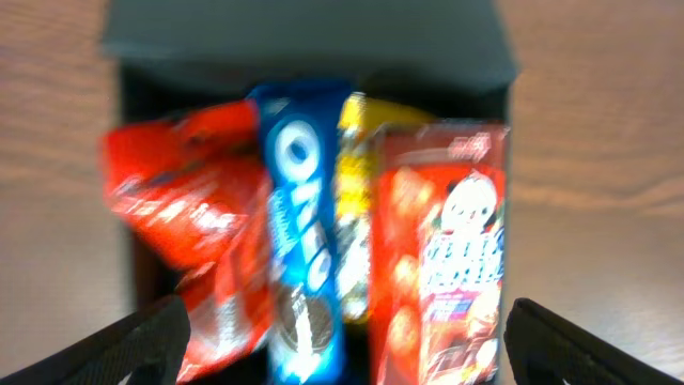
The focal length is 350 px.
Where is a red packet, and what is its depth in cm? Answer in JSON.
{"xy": [440, 183], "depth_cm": 16.4}
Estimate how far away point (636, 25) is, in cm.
30.0
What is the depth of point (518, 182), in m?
0.287
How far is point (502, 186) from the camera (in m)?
0.176
